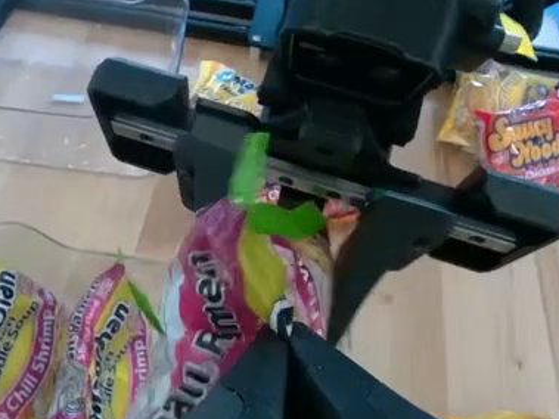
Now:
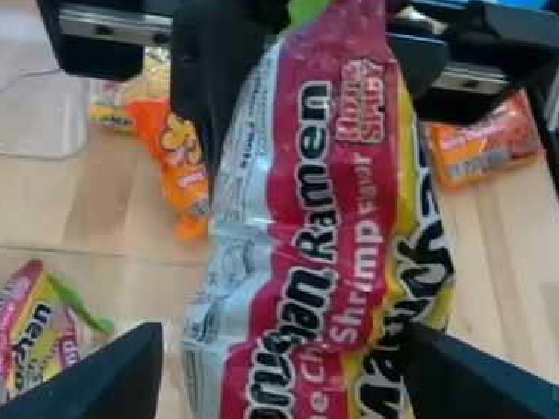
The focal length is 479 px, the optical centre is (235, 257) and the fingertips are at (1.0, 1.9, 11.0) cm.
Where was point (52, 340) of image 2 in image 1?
[127, 337]
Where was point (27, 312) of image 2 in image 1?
[109, 309]
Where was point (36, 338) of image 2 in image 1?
[114, 334]
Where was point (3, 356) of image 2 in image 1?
[87, 346]
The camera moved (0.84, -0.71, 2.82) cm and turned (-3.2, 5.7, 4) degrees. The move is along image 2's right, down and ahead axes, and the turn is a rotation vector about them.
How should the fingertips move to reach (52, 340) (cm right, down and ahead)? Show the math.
Same point in image 1: (127, 337)
Lens distortion: small
Without the rotation = (127, 337) rotated by (3.2, -5.7, -4) degrees = (82, 321)
Shift in x = 82 - 52 = 30 px
Pixels from centre = 82 - 235 = -153 px
Depth = (focal length * move right - pixels from centre * move ahead) / shift = (479 * 0.84 - (-153) * 2.82) / 30 = (402.36 - (-431.46)) / 30 = 833.82 / 30 = 27.8 cm
Right of the camera = (x - centre x) * depth / focal length = (52 - 235) * 27.8 / 479 = -10.6 cm
Down from the camera = (y - centre y) * depth / focal length = (340 - 257) * 27.8 / 479 = 4.8 cm
Offset = (right, down, depth) - fingertips = (-10.6, 4.8, 27.8) - (1.0, 1.9, 11.0) = (-11.6, 2.9, 16.8) cm
Would the fingertips close on that exact spot? no
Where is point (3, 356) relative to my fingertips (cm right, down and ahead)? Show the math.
Same point in image 1: (87, 346)
Lens distortion: small
Without the rotation = (87, 346) rotated by (3.2, -5.7, -4) degrees = (41, 333)
Shift in x = 41 - 3 = 38 px
Pixels from centre = 41 - 235 = -194 px
Depth = (focal length * move right - pixels from centre * move ahead) / shift = (479 * 0.84 - (-194) * 2.82) / 38 = (402.36 - (-547.08)) / 38 = 949.44 / 38 = 25.0 cm
Right of the camera = (x - centre x) * depth / focal length = (3 - 235) * 25.0 / 479 = -12.1 cm
Down from the camera = (y - centre y) * depth / focal length = (356 - 257) * 25.0 / 479 = 5.2 cm
Offset = (right, down, depth) - fingertips = (-12.1, 5.2, 25.0) - (1.0, 1.9, 11.0) = (-13.1, 3.3, 14.0) cm
Would the fingertips close on that exact spot? no
